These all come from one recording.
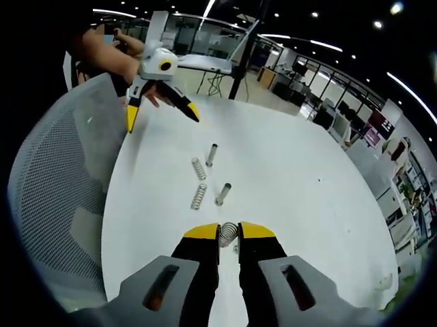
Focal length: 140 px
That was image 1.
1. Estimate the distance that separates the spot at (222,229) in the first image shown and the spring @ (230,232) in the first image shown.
Approximately 0.8 cm
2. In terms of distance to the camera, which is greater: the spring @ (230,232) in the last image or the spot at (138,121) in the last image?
The spot at (138,121) in the last image
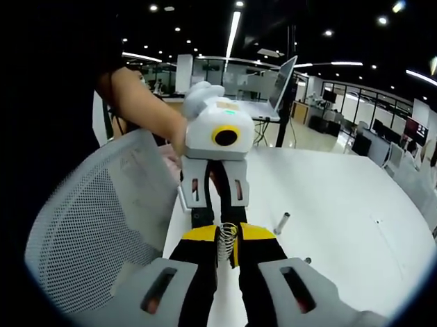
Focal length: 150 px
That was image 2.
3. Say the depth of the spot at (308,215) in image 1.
Approximately 30.7 cm
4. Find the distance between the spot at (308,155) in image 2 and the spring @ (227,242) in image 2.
Approximately 64.2 cm
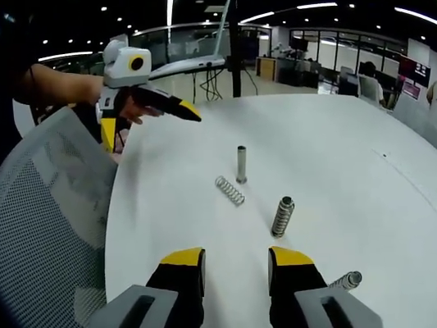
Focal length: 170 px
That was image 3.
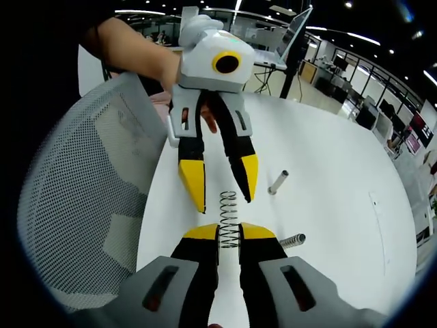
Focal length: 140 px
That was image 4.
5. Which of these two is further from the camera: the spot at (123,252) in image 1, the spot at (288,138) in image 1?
The spot at (288,138) in image 1
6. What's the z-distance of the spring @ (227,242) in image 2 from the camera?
Approximately 12.2 cm
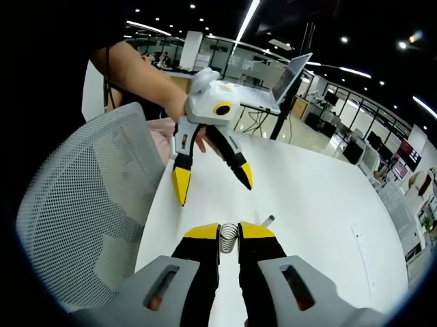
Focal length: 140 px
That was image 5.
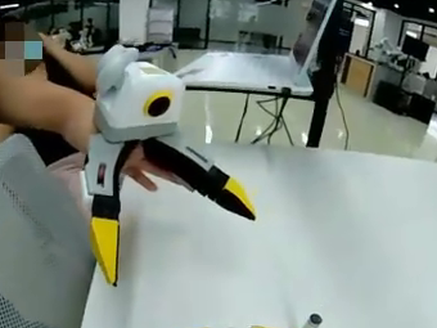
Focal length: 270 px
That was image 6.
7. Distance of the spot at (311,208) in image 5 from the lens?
Approximately 34.4 cm
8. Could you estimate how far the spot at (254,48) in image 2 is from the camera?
Approximately 420.6 cm
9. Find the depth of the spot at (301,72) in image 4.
Approximately 374.7 cm
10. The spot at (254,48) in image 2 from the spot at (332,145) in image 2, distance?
Approximately 436.1 cm
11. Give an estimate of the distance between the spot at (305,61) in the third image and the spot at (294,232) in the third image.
Approximately 540.5 cm
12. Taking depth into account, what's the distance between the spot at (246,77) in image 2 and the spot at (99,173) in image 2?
Approximately 581.0 cm
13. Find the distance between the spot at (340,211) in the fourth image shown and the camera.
Approximately 22.7 cm
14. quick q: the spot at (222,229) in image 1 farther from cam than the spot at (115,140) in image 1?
Nope
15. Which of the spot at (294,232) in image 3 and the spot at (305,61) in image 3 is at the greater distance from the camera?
The spot at (305,61) in image 3
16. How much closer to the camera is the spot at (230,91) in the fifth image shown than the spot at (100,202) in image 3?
4.4 cm
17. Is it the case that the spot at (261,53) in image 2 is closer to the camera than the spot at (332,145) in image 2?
Nope
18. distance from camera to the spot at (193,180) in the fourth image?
Approximately 12.3 cm
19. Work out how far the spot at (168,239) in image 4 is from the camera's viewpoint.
Approximately 17.7 cm
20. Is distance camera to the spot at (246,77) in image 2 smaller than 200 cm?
Nope
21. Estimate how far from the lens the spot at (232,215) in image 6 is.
Approximately 38.1 cm
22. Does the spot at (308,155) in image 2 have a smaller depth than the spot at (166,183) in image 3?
Nope
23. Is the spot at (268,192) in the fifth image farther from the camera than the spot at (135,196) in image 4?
Yep
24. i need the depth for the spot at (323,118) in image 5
Approximately 401.0 cm
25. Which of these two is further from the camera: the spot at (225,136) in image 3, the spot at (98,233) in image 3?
The spot at (225,136) in image 3
